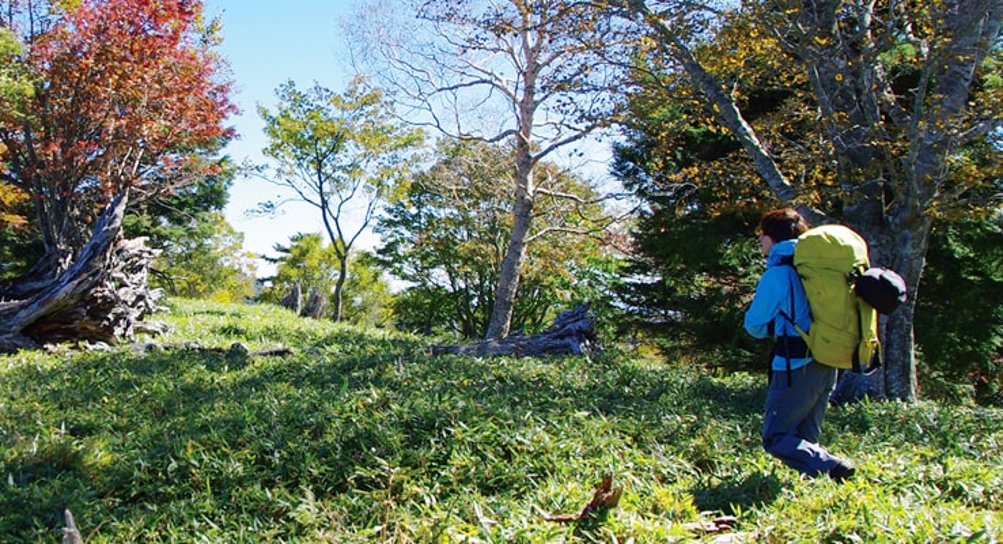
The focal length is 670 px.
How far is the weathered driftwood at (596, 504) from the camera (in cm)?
296.7
